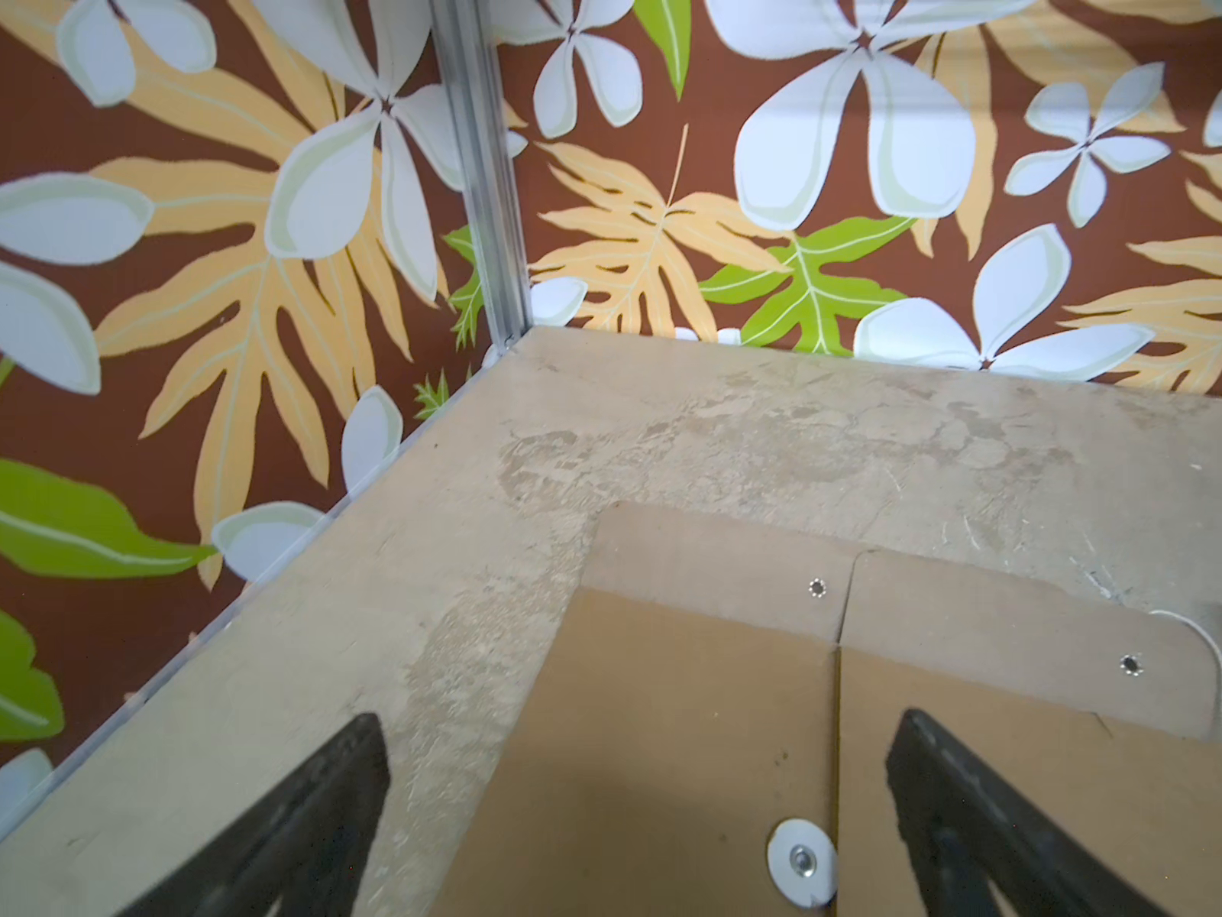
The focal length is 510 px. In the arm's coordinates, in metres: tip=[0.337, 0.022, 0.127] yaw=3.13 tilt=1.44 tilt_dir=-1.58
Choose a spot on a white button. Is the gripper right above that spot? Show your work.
White button: at (801, 861)
Spot straight below the gripper: below the picture
Error right in the picture ≈ 0.052 m
Error up in the picture ≈ 0.020 m
Picture right, in the arm's axes = (cos(yaw), sin(yaw)) = (cos(3.13), sin(3.13)) = (-1.000, 0.012)
Picture up, in the arm's axes = (-sin(yaw), cos(yaw)) = (-0.012, -1.000)
Move = error right * picture right + error up * picture up = 0.052 * (-1.000, 0.012) + 0.020 * (-0.012, -1.000) = (-0.052, -0.019) m
New position = tip + move = (0.337, 0.022) + (-0.052, -0.019) = (0.285, 0.003) m
Length of the move = sqrt((-0.052)^2 + (-0.019)^2) = 0.055 m
Lined up (within 0.02 m)? 0.055 >= 0.02, so no
